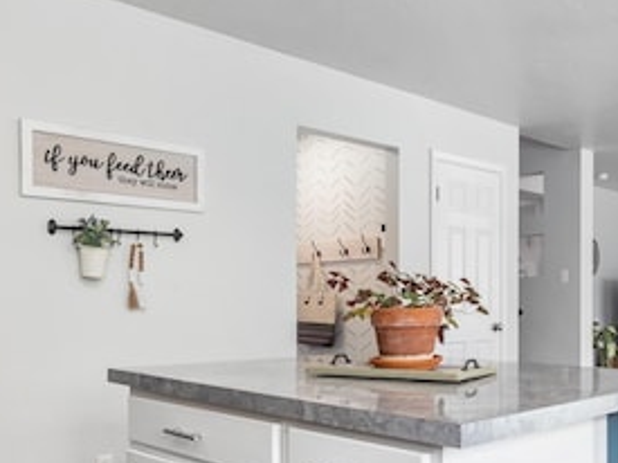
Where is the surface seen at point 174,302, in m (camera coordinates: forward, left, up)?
(3.46, 0.58, -0.32)

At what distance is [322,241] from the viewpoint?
528 cm

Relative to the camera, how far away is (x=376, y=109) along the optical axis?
4.44 m

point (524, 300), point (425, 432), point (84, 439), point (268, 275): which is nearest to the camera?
point (425, 432)

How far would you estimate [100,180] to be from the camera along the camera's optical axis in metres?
3.29

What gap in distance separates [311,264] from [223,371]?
328cm

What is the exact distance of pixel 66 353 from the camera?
3149mm

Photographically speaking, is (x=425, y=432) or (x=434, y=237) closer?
(x=425, y=432)

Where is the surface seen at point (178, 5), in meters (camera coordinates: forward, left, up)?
(3.46, 0.52, 0.93)

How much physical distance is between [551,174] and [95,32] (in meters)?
4.09

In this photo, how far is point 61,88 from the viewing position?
3.26 metres

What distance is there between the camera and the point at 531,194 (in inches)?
287

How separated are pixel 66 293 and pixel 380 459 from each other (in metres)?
2.16

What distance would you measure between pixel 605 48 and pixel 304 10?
1515mm

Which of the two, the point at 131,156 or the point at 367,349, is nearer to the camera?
the point at 131,156

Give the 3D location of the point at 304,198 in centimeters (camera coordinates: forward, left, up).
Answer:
(547, 1, 21)

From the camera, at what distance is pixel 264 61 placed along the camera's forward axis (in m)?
3.93

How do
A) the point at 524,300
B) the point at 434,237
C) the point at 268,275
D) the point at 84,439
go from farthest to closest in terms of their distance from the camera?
the point at 524,300 → the point at 434,237 → the point at 268,275 → the point at 84,439

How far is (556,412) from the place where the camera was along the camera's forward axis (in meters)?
1.32

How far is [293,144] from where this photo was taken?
3.98 meters

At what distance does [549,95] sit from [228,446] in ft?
11.7

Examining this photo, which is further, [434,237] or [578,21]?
[434,237]

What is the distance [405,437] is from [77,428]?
7.32ft
